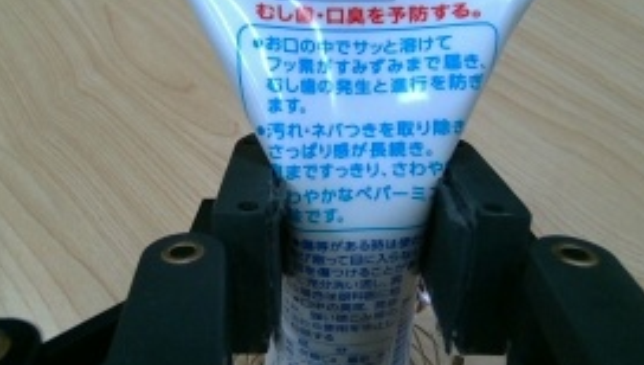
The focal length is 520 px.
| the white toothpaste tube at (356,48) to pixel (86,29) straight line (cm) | 29 |
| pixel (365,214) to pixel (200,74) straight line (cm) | 23 |
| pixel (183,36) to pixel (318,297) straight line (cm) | 25 |
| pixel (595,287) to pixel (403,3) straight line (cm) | 5 |
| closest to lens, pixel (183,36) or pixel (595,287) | pixel (595,287) |
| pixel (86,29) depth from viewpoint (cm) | 31 |
